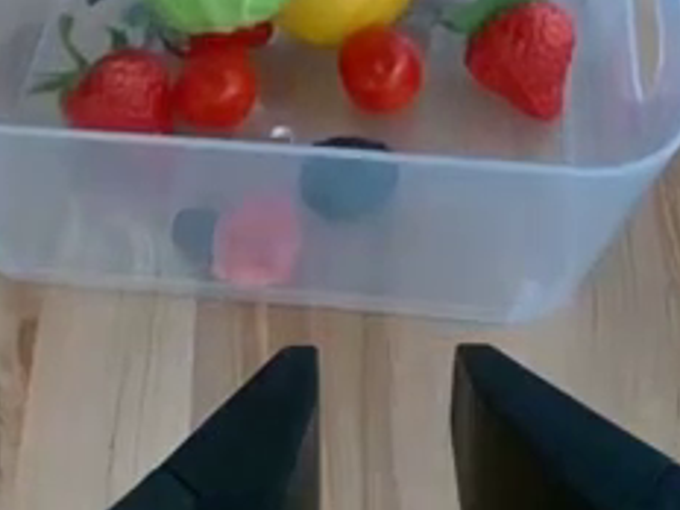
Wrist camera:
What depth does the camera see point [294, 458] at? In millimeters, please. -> Around 78 millimeters
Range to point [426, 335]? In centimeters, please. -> Around 26.3 centimeters
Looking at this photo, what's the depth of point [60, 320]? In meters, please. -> Around 0.265 meters
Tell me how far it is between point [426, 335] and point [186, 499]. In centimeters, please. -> Around 19.6 centimeters
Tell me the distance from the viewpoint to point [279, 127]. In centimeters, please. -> Around 29.8 centimeters
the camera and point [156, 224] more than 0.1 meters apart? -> Yes
